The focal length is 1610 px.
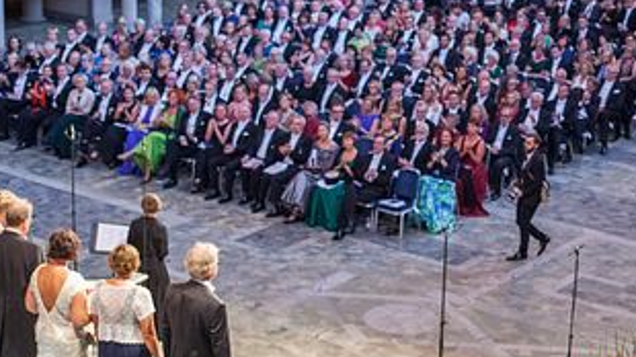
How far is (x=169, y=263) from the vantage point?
17.4 meters

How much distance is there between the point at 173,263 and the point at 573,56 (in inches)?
352

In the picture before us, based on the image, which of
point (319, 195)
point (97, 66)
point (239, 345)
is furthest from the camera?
point (97, 66)

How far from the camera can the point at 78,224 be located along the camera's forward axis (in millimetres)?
18498

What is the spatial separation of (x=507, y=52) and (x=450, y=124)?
604 centimetres

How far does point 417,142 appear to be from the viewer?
1900 cm

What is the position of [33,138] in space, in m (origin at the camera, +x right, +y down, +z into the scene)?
(-3.83, -0.54, 21.84)

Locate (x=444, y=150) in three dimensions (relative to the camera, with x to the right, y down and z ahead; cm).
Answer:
(148, -32, 1883)

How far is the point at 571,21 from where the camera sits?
2722 centimetres

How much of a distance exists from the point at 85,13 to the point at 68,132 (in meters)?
10.1

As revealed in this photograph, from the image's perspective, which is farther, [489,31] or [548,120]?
[489,31]

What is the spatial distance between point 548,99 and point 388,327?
7.18 meters

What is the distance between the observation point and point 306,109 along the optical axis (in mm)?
20297

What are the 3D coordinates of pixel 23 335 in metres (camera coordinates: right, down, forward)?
(-1.84, 0.98, 10.08)

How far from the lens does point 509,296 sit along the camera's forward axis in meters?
16.5

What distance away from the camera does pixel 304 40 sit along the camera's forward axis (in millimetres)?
25269

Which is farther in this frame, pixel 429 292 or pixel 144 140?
pixel 144 140

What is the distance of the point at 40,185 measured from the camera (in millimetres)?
20100

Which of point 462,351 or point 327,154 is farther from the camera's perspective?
point 327,154

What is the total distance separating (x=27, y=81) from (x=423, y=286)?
7.88 meters

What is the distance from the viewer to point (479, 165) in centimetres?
1929

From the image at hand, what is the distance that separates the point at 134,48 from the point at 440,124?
6351 millimetres

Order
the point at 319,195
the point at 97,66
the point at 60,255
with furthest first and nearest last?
the point at 97,66, the point at 319,195, the point at 60,255
